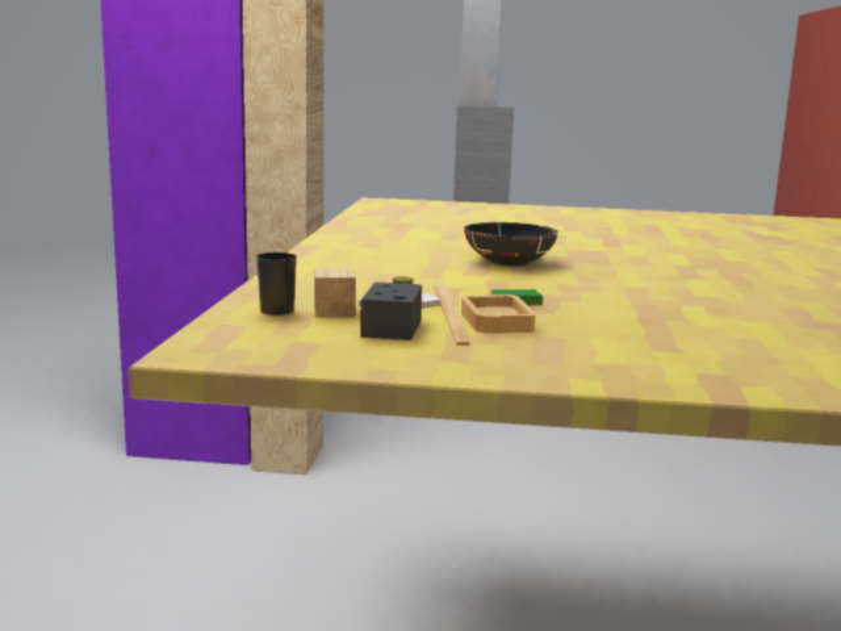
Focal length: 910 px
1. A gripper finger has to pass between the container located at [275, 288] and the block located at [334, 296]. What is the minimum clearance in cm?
2 centimetres
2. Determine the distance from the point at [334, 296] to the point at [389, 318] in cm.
10 centimetres
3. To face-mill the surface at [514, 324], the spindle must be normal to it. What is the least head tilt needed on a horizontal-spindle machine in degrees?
0 degrees
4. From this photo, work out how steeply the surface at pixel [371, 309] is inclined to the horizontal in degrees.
90 degrees
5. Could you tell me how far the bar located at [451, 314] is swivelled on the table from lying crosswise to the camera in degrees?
86 degrees
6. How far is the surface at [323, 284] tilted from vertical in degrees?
3 degrees
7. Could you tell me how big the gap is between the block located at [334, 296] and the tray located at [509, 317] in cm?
12 centimetres
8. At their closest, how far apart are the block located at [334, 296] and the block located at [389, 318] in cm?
2 centimetres
